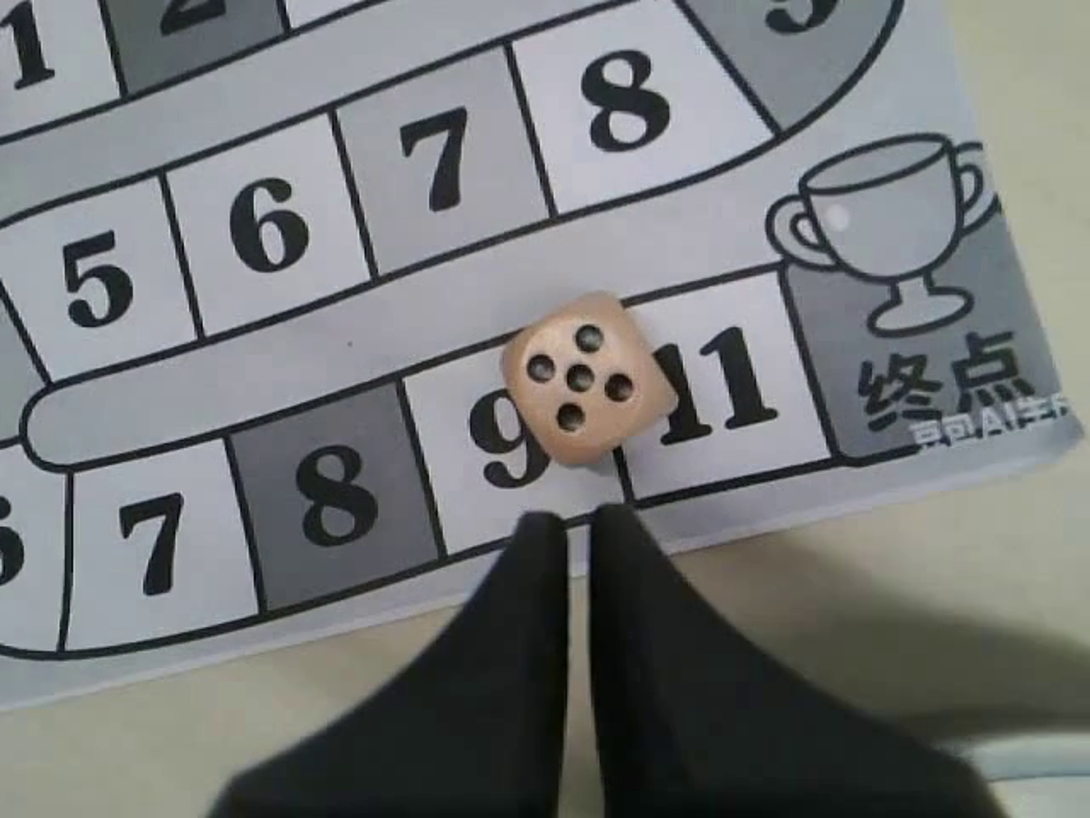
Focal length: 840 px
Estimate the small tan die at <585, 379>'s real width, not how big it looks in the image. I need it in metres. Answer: 0.029
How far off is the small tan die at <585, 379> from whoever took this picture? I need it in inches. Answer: 6.6
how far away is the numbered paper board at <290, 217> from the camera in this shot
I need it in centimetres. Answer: 20.8
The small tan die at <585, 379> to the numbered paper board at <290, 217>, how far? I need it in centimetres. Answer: 9.1
